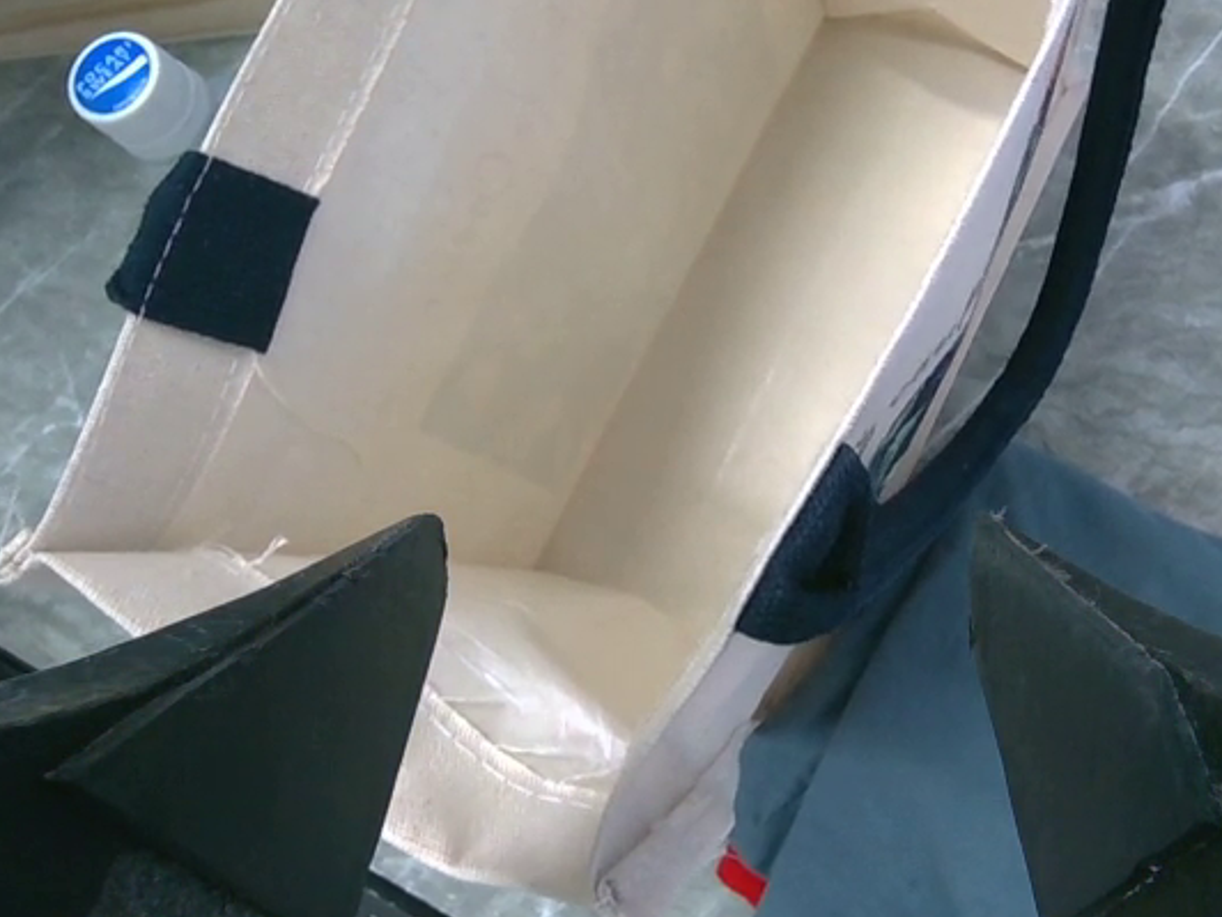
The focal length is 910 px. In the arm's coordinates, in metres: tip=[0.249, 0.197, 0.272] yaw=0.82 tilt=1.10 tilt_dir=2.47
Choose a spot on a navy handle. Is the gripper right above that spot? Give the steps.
Navy handle: at (848, 545)
Spot straight below the gripper: (823, 597)
Gap right in the image ≈ 0.024 m
Gap up in the image ≈ 0.001 m
Image right, in the arm's axes = (cos(yaw), sin(yaw)) = (cos(0.82), sin(0.82)) = (0.682, 0.731)
Image up, in the arm's axes = (-sin(yaw), cos(yaw)) = (-0.731, 0.682)
Move = gap right × image right + gap up × image up = 0.024 × (0.682, 0.731) + 0.001 × (-0.731, 0.682) = (0.016, 0.018) m
Target = tip + move = (0.249, 0.197) + (0.016, 0.018) = (0.265, 0.215) m
Distance to move = √(0.016² + 0.018²) = 0.024 m
Lined up (within 0.02 m)? 0.024 ≥ 0.02, so no
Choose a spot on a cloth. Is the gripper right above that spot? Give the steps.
Cloth: at (876, 821)
Spot straight below the gripper: (823, 597)
Gap right in the image ≈ 0.021 m
Gap up in the image ≈ -0.084 m
Image right, in the arm's axes = (cos(yaw), sin(yaw)) = (cos(0.82), sin(0.82)) = (0.682, 0.731)
Image up, in the arm's axes = (-sin(yaw), cos(yaw)) = (-0.731, 0.682)
Move = gap right × image right + gap up × image up = 0.021 × (0.682, 0.731) + (-0.084) × (-0.731, 0.682) = (0.076, -0.042) m
Target = tip + move = (0.249, 0.197) + (0.076, -0.042) = (0.325, 0.155) m
Distance to move = √(0.076² + (-0.042)²) = 0.087 m
Lined up (within 0.02 m)? 0.087 ≥ 0.02, so no
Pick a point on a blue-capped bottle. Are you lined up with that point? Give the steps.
Blue-capped bottle: at (129, 88)
Spot straight below the gripper: (823, 597)
Gap right in the image ≈ -0.179 m
Gap up in the image ≈ 0.138 m
Image right, in the arm's axes = (cos(yaw), sin(yaw)) = (cos(0.82), sin(0.82)) = (0.682, 0.731)
Image up, in the arm's axes = (-sin(yaw), cos(yaw)) = (-0.731, 0.682)
Move = gap right × image right + gap up × image up = -0.179 × (0.682, 0.731) + 0.138 × (-0.731, 0.682) = (-0.223, -0.037) m
Target = tip + move = (0.249, 0.197) + (-0.223, -0.037) = (0.026, 0.160) m
Distance to move = √((-0.223)² + (-0.037)²) = 0.226 m
Lined up (within 0.02 m)? 0.226 ≥ 0.02, so no
